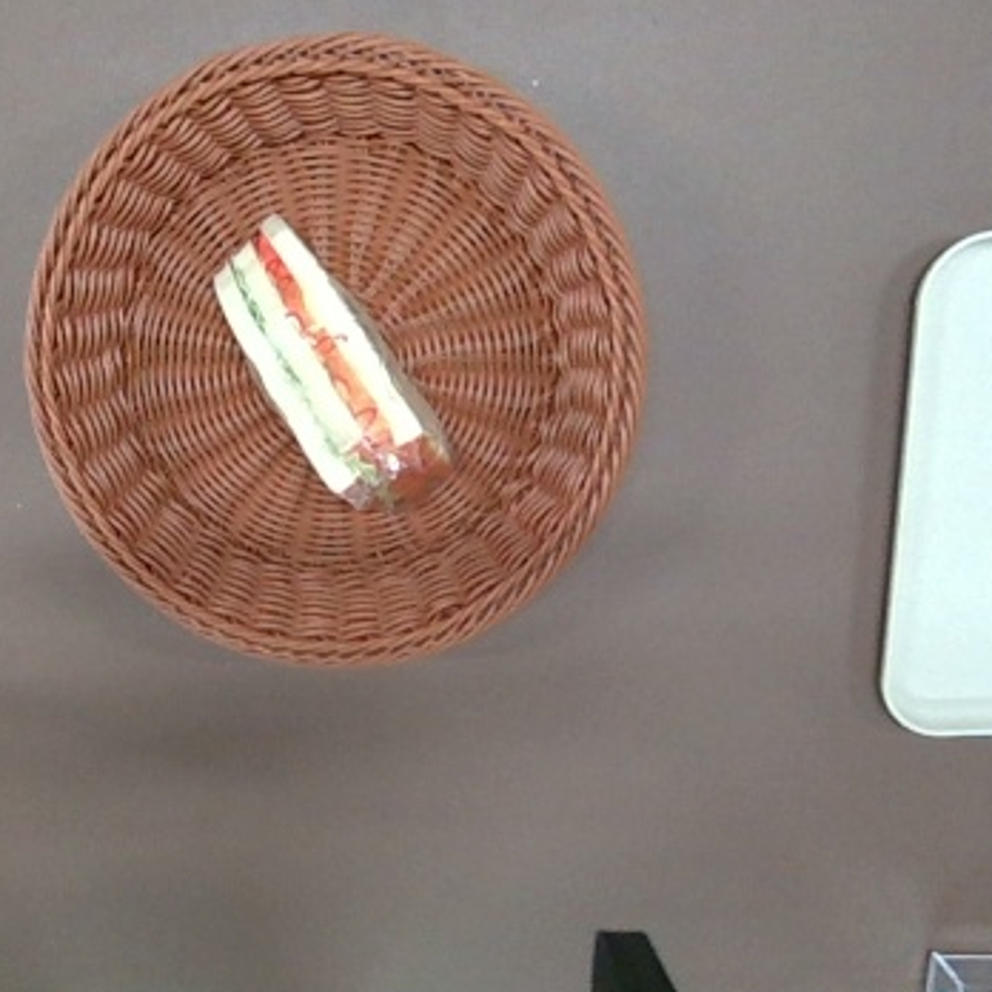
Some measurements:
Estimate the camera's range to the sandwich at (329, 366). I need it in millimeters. 478
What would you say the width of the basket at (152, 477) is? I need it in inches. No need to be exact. 11
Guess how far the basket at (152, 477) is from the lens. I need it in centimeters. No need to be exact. 58
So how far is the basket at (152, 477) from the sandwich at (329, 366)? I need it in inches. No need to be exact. 6
